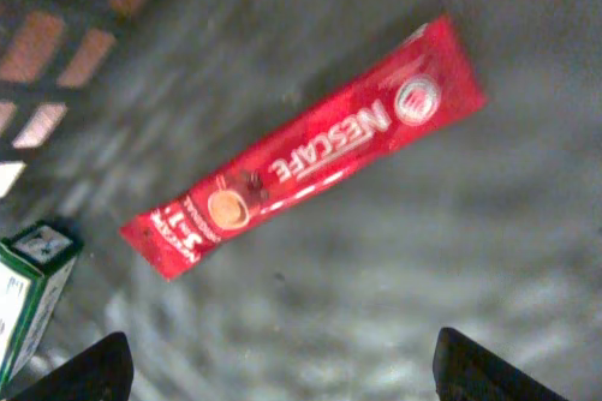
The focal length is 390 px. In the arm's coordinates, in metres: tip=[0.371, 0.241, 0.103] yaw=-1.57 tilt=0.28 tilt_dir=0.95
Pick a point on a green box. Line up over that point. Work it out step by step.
Green box: at (35, 256)
Where the gripper would land: (325, 238)
Error right in the picture ≈ -0.128 m
Error up in the picture ≈ -0.012 m
Picture right, in the arm's axes = (cos(yaw), sin(yaw)) = (cos(-1.57), sin(-1.57)) = (0.001, -1.000)
Picture up, in the arm's axes = (-sin(yaw), cos(yaw)) = (1.000, 0.001)
Move = error right * picture right + error up * picture up = -0.128 * (0.001, -1.000) + (-0.012) * (1.000, 0.001) = (-0.012, 0.128) m
Goal = tip + move = (0.371, 0.241) + (-0.012, 0.128) = (0.359, 0.369) m
Length of the move = sqrt((-0.012)^2 + 0.128^2) = 0.129 m
Lined up before moving (within 0.02 m)? 0.129 >= 0.02, so no
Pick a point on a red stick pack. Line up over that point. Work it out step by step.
Red stick pack: at (417, 93)
Where the gripper would land: (325, 238)
Error right in the picture ≈ 0.032 m
Error up in the picture ≈ 0.061 m
Picture right, in the arm's axes = (cos(yaw), sin(yaw)) = (cos(-1.57), sin(-1.57)) = (0.001, -1.000)
Picture up, in the arm's axes = (-sin(yaw), cos(yaw)) = (1.000, 0.001)
Move = error right * picture right + error up * picture up = 0.032 * (0.001, -1.000) + 0.061 * (1.000, 0.001) = (0.061, -0.032) m
Goal = tip + move = (0.371, 0.241) + (0.061, -0.032) = (0.432, 0.209) m
Length of the move = sqrt(0.061^2 + (-0.032)^2) = 0.069 m
Lined up before moving (within 0.02 m)? 0.069 >= 0.02, so no
